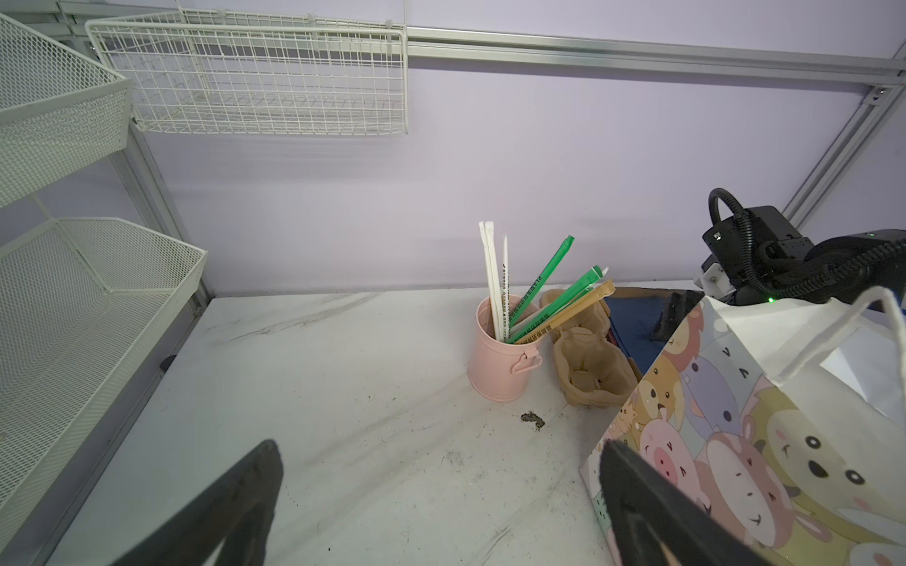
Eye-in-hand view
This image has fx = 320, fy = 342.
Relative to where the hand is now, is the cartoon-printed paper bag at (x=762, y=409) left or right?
right
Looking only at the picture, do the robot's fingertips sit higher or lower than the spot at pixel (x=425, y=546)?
Higher.
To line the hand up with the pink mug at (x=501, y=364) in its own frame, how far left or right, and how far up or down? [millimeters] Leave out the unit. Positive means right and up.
(+80, -192)
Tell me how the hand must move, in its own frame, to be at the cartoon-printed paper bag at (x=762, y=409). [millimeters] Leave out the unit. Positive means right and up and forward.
(+181, -54, +66)
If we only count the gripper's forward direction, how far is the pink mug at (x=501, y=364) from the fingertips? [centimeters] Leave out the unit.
26.3
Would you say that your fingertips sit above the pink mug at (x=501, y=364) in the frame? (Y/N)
N.
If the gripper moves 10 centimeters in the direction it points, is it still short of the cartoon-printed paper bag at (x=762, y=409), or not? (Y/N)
N.
